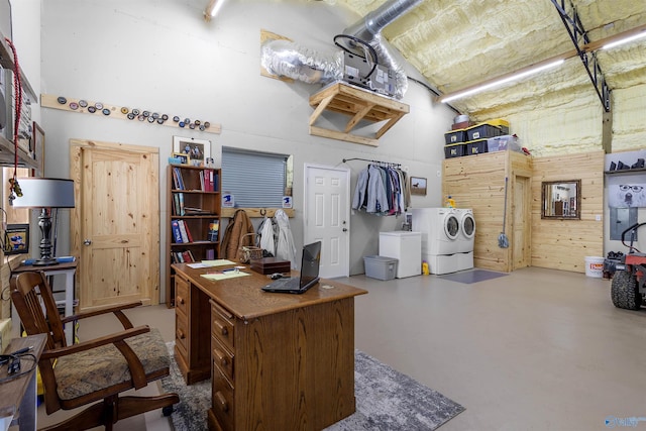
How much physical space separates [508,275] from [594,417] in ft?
14.9

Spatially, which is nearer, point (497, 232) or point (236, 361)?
point (236, 361)

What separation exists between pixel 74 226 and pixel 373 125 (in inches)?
194

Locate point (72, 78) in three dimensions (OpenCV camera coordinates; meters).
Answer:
(-2.79, -1.53, 3.57)

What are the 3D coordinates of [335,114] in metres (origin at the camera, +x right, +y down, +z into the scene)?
(0.22, -1.79, 5.68)

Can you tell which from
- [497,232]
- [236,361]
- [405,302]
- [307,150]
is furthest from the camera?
[497,232]

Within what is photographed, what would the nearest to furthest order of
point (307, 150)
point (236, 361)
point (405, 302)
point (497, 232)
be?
point (236, 361) → point (405, 302) → point (307, 150) → point (497, 232)

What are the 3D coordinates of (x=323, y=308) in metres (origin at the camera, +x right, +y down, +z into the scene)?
(0.00, 0.50, 1.73)

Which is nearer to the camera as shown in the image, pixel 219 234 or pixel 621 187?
pixel 219 234

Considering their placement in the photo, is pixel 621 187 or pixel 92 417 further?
pixel 621 187

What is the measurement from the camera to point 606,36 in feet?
16.9

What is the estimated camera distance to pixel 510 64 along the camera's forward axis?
6.14 m

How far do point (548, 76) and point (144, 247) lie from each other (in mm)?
7526

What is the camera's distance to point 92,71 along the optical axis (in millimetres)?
3670

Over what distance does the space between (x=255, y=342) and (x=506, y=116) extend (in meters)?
7.81

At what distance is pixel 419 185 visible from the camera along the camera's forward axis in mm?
6875

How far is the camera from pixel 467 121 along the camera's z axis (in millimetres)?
7316

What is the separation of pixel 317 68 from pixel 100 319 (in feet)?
14.0

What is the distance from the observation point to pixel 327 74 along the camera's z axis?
4.88 metres

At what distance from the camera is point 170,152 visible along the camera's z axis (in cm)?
413

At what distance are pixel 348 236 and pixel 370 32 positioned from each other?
3463mm

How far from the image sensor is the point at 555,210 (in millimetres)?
6594

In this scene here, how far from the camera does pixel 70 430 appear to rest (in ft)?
5.29
